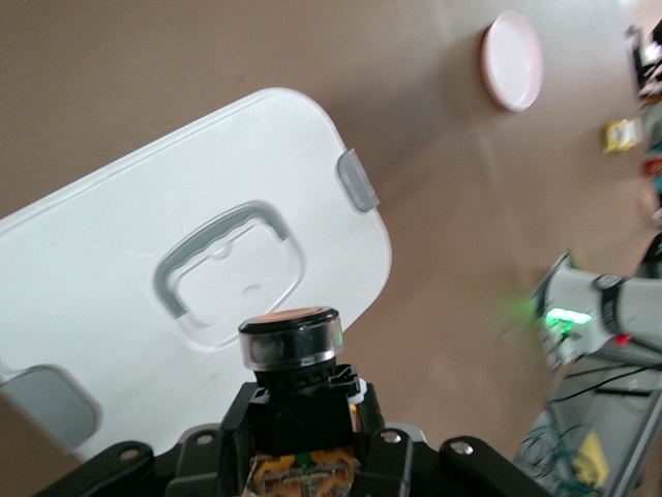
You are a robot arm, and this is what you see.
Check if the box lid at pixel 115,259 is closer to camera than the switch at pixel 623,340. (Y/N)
Y
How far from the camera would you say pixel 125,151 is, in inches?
17 in
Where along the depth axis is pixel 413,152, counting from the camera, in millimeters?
654 mm
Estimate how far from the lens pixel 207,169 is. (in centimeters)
33 cm
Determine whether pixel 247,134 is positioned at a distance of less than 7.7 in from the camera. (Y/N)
N
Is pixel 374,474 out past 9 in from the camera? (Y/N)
N
